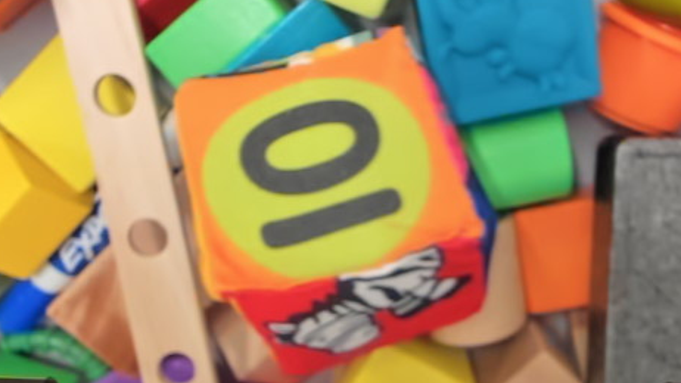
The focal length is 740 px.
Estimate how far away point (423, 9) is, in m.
0.241
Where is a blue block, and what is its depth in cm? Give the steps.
Location: (504, 5)
Opposite edges: (423, 43), (594, 10)
Apparent span = √((594 - 423)² + (43 - 10)²) = 174 px
True span ≈ 5.6 cm
Depth = focal length · true span / apparent span = 740 · 5.6 / 174 = 23.8 cm
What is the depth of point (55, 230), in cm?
28.8
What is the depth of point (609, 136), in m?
0.306
